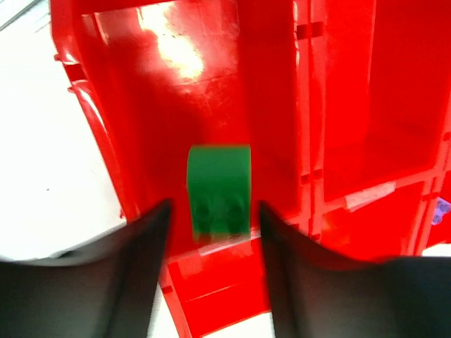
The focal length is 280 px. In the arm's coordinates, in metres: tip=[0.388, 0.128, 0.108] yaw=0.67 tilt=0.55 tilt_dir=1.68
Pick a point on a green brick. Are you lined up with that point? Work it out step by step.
Green brick: pixel (218, 186)
Where the gripper would land: (213, 203)
Error right in the picture ≈ -0.001 m
Error up in the picture ≈ 0.016 m
Picture right, in the arm's axes = (cos(yaw), sin(yaw)) = (cos(0.67), sin(0.67)) = (0.784, 0.621)
Picture up, in the arm's axes = (-sin(yaw), cos(yaw)) = (-0.621, 0.784)
Move = error right × picture right + error up × picture up = -0.001 × (0.784, 0.621) + 0.016 × (-0.621, 0.784) = (-0.011, 0.012) m
Goal = tip + move = (0.388, 0.128) + (-0.011, 0.012) = (0.377, 0.140) m
Length of the move = √((-0.011)² + 0.012²) = 0.016 m
Lined up (within 0.02 m)? 0.016 < 0.02, so yes
